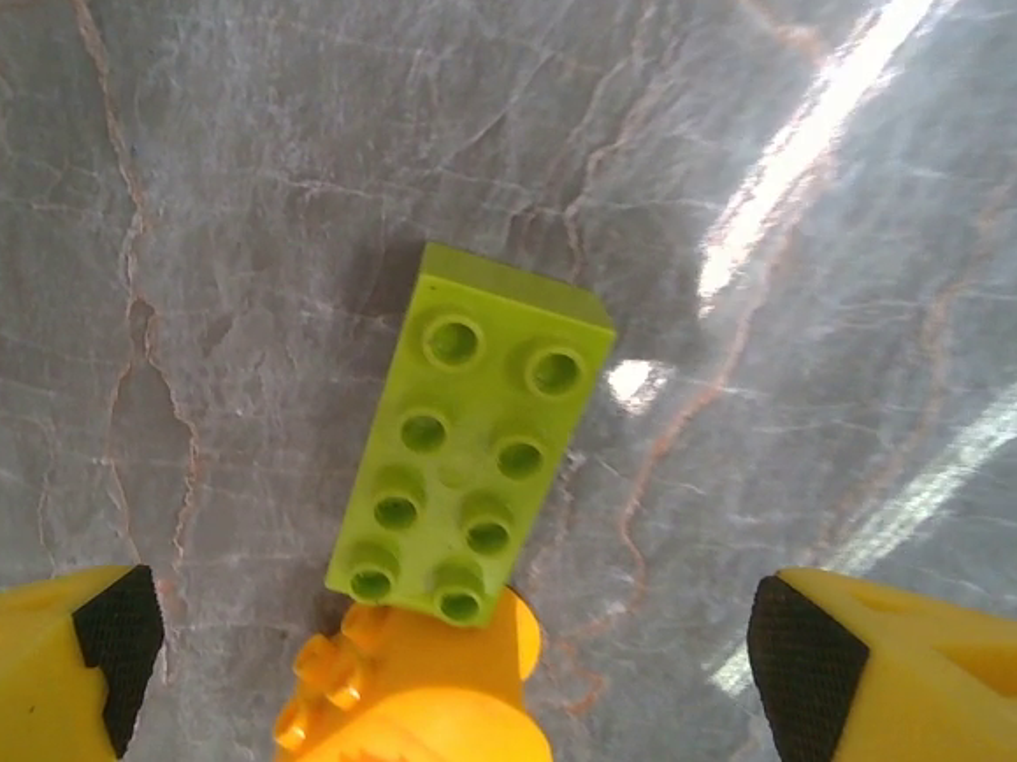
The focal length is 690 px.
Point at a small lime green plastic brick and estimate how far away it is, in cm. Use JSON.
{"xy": [503, 348], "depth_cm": 10.7}
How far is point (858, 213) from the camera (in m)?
0.116
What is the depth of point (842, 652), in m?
0.074
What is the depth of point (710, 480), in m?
0.138
